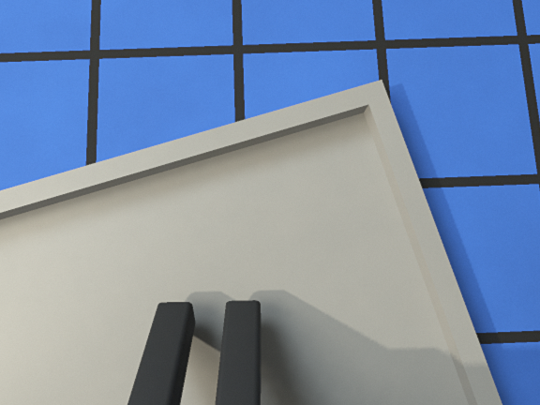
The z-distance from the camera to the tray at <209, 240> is 13.8 cm.
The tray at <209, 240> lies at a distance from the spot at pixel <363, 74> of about 8.8 cm.
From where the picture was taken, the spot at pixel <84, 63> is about 15.3 cm away.
